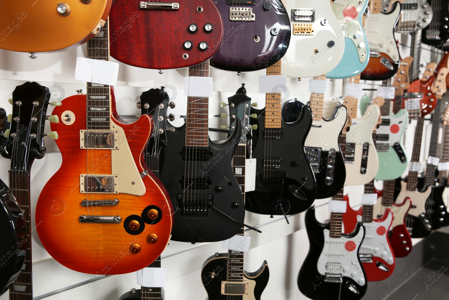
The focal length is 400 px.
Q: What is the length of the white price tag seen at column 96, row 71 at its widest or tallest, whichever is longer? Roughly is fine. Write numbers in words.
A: Ten centimetres.
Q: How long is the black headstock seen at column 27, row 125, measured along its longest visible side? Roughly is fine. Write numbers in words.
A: Twenty-one centimetres.
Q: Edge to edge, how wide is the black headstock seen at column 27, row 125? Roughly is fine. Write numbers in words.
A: Eight centimetres.
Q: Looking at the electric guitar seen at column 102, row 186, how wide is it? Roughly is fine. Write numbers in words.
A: Twenty-nine centimetres.
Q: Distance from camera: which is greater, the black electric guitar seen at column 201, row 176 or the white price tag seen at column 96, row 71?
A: The black electric guitar.
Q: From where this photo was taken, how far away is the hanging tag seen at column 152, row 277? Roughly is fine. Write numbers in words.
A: One hundred twelve centimetres.
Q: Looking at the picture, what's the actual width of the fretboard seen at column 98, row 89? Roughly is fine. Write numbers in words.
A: Five centimetres.
